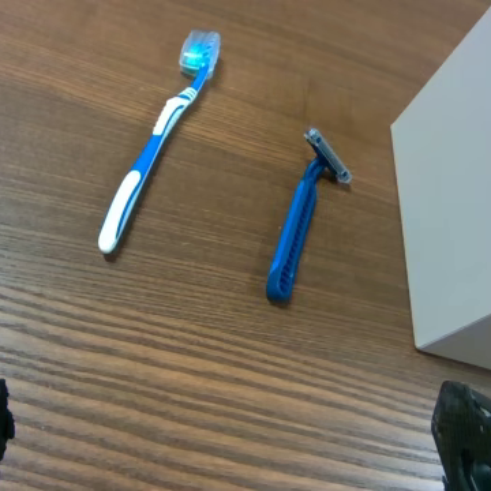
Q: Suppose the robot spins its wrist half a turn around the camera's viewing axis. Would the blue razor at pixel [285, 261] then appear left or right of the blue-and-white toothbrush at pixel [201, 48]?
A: left
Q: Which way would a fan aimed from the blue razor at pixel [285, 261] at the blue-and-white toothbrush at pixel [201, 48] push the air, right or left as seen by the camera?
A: left
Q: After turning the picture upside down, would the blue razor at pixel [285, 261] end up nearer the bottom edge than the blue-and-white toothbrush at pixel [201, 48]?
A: no
